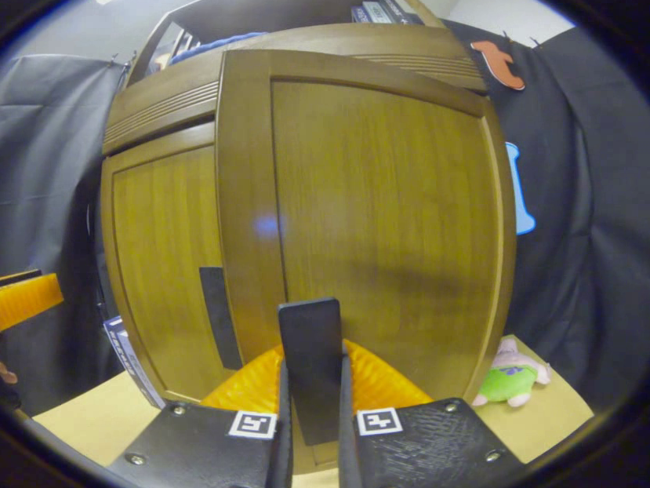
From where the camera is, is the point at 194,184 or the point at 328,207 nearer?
the point at 328,207

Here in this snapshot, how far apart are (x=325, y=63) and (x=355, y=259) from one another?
147mm

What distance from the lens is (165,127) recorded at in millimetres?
242

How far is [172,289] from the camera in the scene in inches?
10.91

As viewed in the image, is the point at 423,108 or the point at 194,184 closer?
the point at 423,108

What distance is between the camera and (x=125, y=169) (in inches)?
10.22

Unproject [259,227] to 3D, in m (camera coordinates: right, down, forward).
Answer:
(-0.035, -0.010, 0.129)

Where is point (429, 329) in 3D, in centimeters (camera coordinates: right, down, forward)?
(8.1, 7.5, 17.3)

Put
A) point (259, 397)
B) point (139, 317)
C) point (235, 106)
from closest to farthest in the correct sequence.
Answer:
point (259, 397) < point (235, 106) < point (139, 317)

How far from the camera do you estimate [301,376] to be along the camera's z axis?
10.5cm

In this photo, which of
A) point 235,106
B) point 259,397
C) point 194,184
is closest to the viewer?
point 259,397

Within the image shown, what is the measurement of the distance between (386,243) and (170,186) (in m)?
0.263

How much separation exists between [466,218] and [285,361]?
16.8 cm

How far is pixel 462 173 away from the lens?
168 millimetres

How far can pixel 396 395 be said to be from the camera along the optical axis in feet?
0.257

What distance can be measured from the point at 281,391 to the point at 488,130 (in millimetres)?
275

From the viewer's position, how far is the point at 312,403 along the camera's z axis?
0.106 metres

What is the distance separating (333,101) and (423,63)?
189mm

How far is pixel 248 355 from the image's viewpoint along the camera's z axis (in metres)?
0.133

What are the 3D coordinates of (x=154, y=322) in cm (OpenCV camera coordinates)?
(-24.7, 13.1, 29.0)

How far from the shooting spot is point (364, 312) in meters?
0.153

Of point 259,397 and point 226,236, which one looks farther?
point 226,236

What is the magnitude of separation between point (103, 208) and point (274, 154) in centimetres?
33.3
